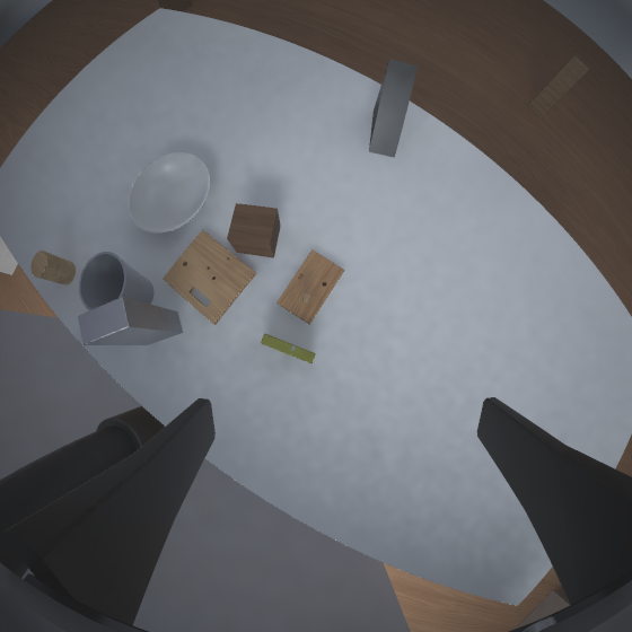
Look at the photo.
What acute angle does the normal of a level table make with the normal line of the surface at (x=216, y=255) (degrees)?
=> 0
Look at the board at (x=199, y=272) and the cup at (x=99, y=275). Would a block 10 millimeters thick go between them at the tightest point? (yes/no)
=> Yes
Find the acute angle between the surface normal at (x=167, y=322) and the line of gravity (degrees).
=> 90
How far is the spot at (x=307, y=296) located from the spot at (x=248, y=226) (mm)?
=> 111
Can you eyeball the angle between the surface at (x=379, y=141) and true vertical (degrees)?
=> 38
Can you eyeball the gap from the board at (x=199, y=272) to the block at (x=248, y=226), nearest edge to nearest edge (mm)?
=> 5
